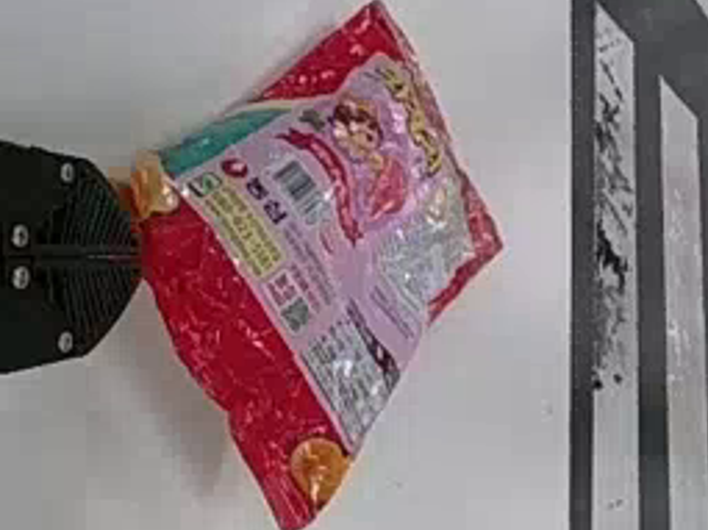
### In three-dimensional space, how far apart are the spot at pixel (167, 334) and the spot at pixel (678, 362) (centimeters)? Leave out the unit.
309.2

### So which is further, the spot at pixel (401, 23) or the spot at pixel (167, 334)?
spot at pixel (401, 23)

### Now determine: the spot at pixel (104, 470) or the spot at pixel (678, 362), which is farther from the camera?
spot at pixel (678, 362)

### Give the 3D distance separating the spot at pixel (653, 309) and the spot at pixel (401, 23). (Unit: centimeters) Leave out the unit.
267.4

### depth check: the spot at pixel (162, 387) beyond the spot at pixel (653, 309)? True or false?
false

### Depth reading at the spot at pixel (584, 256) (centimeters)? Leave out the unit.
228.5

